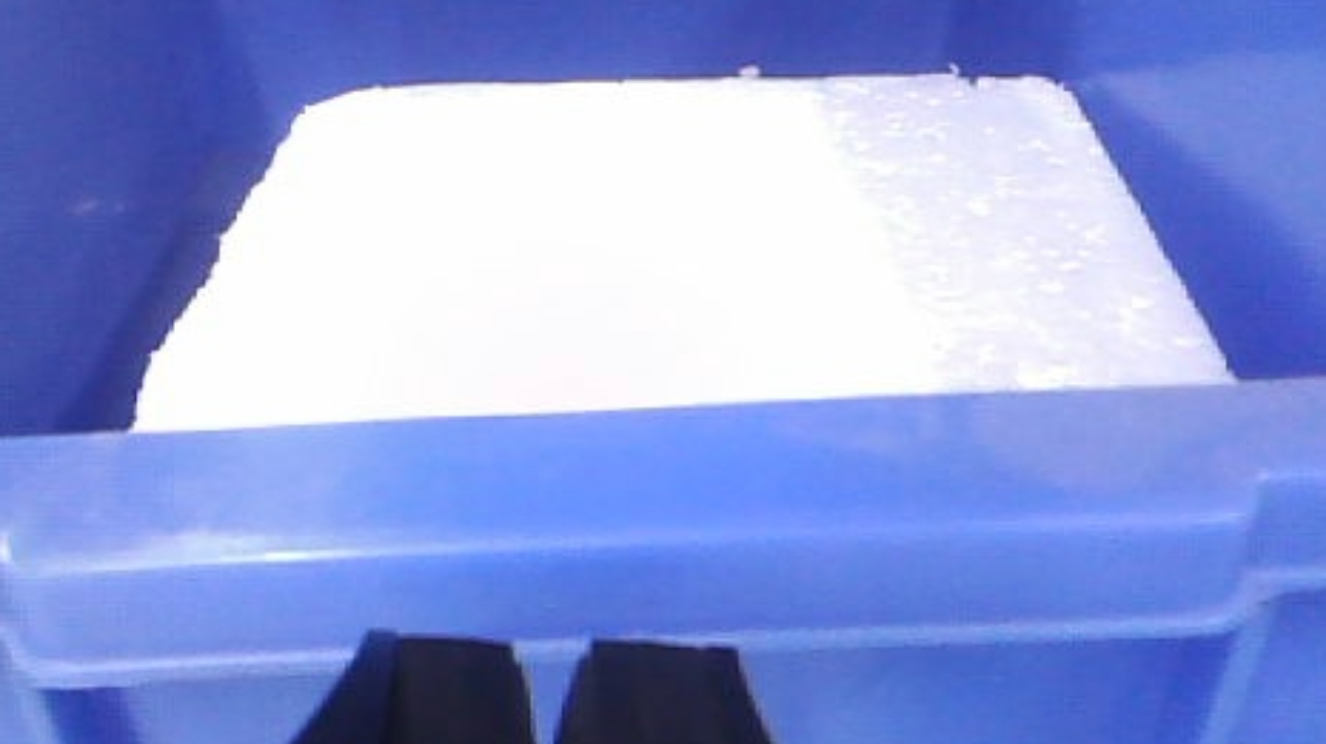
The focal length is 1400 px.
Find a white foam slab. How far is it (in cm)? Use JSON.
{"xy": [654, 235], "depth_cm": 36.9}
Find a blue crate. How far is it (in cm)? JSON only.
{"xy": [625, 548], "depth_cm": 14.7}
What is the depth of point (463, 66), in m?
0.600
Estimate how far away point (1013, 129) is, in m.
0.402
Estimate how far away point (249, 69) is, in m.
0.602
